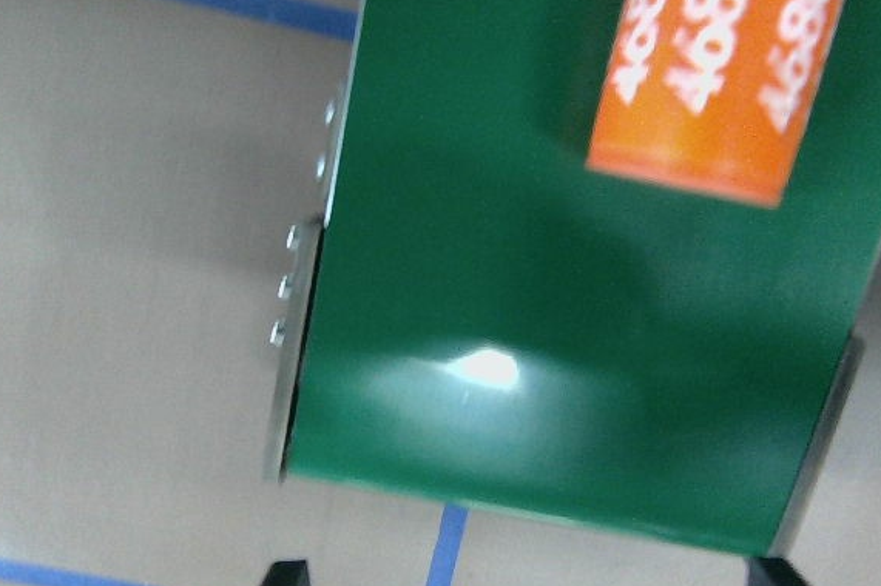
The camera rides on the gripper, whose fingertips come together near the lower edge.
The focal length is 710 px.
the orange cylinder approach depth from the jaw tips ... 1.4 centimetres
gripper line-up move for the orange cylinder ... 4.5 centimetres to the right, then 12.3 centimetres up
